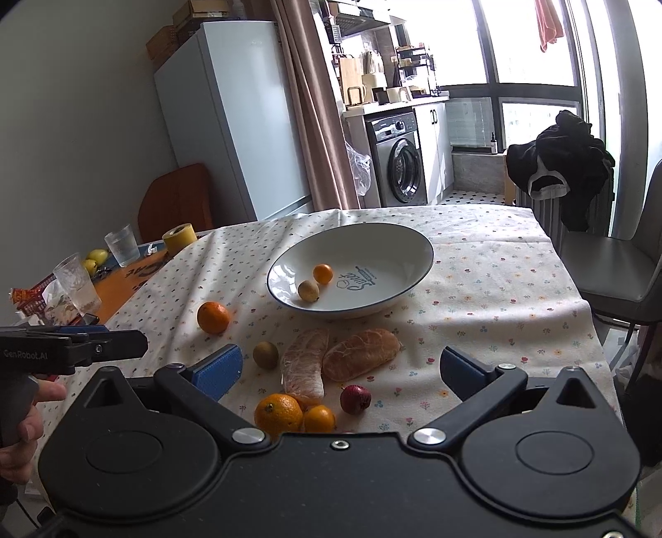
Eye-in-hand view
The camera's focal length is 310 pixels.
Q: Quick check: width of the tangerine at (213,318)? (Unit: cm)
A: My estimate is 4.3 centimetres.
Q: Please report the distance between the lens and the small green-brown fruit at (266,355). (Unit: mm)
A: 293 millimetres.
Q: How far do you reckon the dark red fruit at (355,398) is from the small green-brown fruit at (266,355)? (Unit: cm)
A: About 10.9 centimetres apart.
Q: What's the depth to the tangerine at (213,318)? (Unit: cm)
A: It's roughly 35.3 centimetres from the lens.
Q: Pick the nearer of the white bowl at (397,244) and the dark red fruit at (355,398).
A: The dark red fruit, I think.
